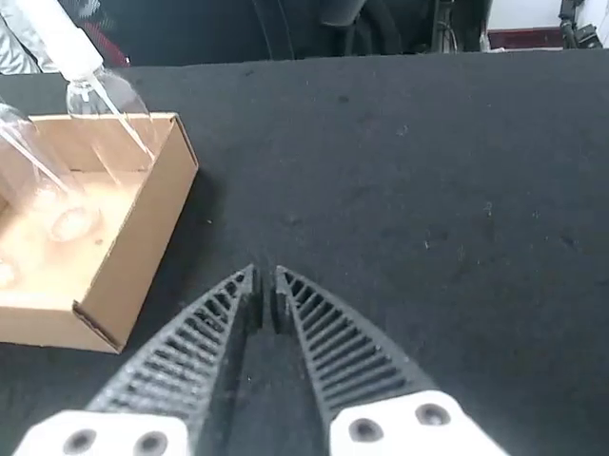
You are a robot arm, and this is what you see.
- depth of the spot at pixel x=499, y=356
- 20.6 centimetres
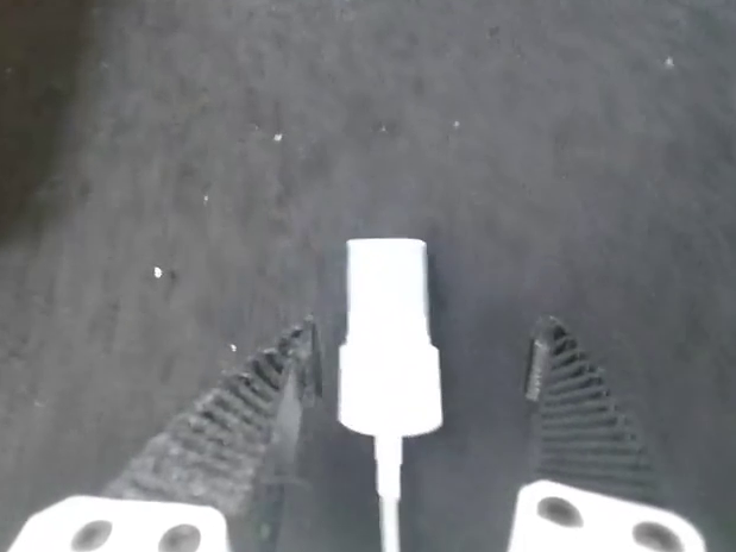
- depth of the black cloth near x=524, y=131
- 12.8 centimetres
